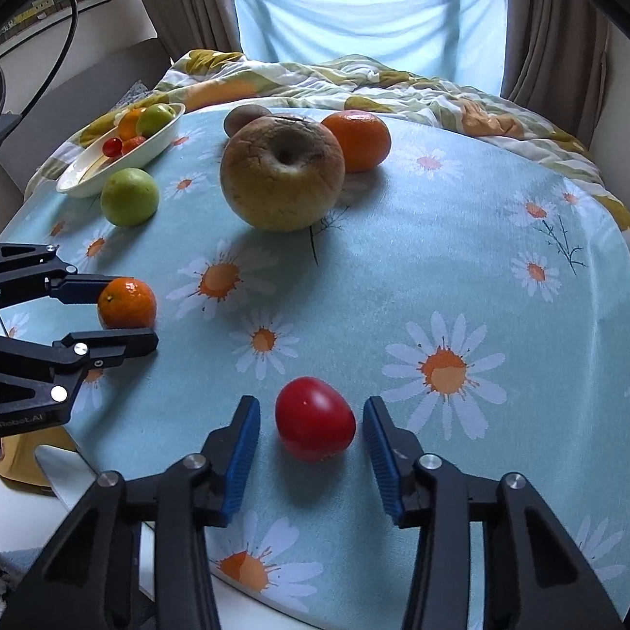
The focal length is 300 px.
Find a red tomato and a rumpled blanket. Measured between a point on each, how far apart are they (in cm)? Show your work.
Red tomato: pixel (313, 418), depth ≈ 10.2 cm
Rumpled blanket: pixel (357, 87), depth ≈ 76.1 cm
Gap in the image plane ≈ 88.1 cm
Depth gap = 76.1 − 10.2 = 65.9 cm
Straight-line distance = √(gap in the image plane² + depth gap²) = √(88.1² + 65.9²) = 110.0 cm
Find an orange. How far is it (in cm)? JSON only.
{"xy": [358, 138], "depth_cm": 17.3}
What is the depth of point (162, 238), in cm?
19.7
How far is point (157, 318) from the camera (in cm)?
16.3
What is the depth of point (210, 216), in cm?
20.0
